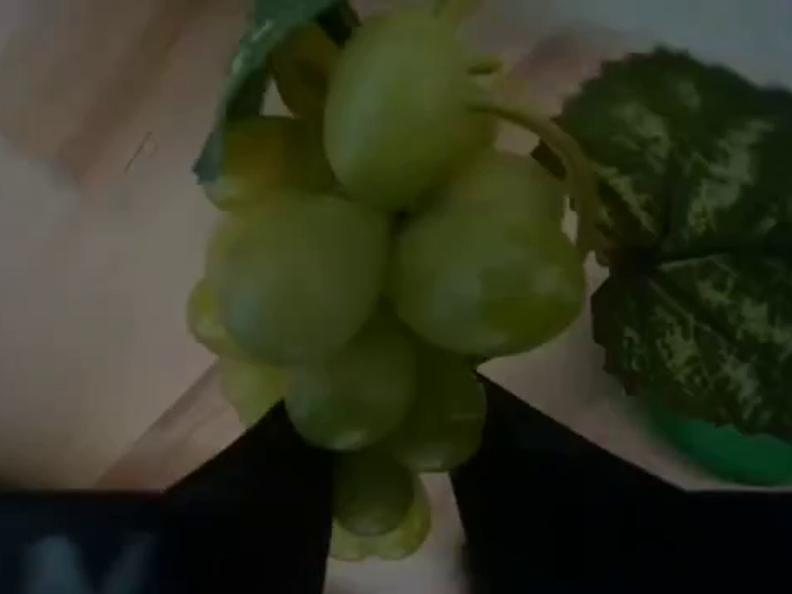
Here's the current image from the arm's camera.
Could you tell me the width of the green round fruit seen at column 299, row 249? 1.0 inches
